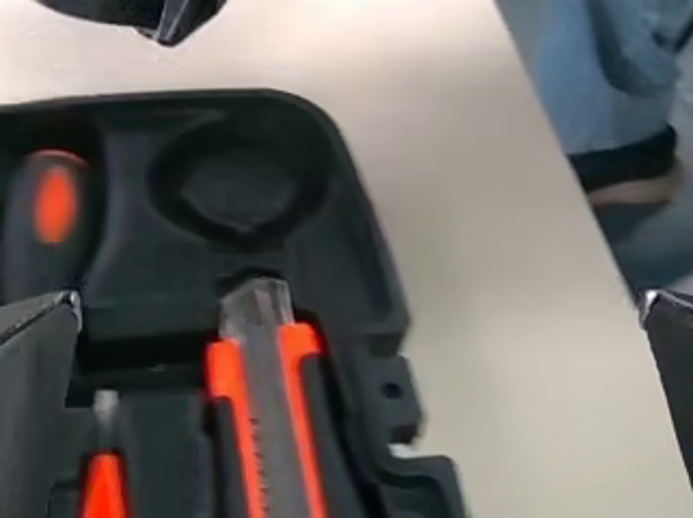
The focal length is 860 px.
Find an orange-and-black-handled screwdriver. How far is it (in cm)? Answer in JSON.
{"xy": [52, 210], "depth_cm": 24.9}
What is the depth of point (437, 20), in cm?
36.5
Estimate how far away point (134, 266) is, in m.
0.240
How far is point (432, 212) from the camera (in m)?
0.287
